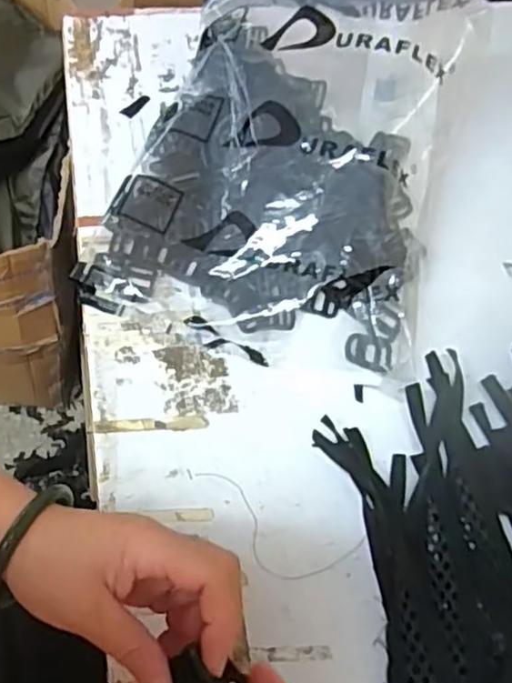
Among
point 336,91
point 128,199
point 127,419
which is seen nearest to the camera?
point 127,419

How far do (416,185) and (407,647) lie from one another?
0.376 m

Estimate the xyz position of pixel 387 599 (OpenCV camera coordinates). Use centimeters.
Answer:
(8.3, 17.1, 47.1)

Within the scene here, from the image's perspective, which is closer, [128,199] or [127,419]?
[127,419]

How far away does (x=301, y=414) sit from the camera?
530 mm

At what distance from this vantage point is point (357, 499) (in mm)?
509

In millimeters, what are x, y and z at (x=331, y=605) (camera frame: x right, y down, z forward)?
(47, 178, 472)

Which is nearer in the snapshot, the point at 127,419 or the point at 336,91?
the point at 127,419

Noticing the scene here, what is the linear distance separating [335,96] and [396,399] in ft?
1.001

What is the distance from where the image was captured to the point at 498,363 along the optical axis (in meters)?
0.581

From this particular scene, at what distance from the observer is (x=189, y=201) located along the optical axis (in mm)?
584

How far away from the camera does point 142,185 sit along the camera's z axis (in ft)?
1.878

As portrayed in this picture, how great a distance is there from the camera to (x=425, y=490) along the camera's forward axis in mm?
504

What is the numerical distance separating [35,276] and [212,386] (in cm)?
41.4

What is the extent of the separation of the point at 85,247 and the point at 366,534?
1.034ft

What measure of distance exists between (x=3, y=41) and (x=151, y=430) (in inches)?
31.30

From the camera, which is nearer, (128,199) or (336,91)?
(128,199)

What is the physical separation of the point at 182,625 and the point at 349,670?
159 millimetres

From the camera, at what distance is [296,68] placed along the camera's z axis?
0.667m

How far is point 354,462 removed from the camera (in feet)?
1.690

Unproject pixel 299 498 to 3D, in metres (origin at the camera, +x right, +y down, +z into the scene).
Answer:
(0.028, 0.113, 0.500)

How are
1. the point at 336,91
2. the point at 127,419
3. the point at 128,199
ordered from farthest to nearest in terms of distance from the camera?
1. the point at 336,91
2. the point at 128,199
3. the point at 127,419

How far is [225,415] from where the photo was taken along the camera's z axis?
1.708ft
